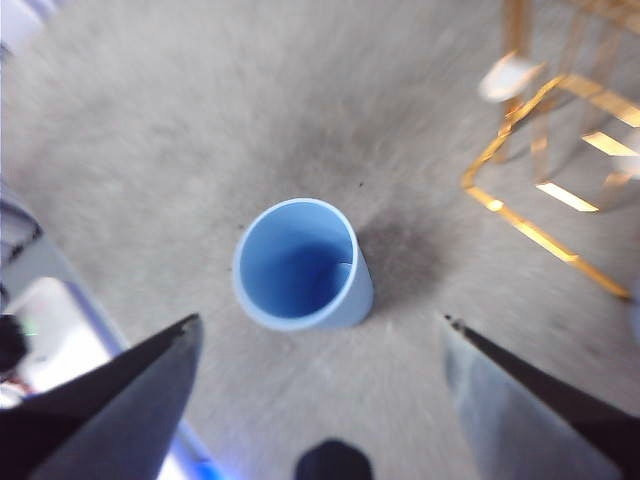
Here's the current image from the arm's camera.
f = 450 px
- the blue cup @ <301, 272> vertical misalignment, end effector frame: down 8.5 centimeters
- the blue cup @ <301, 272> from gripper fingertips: 23.2 centimeters
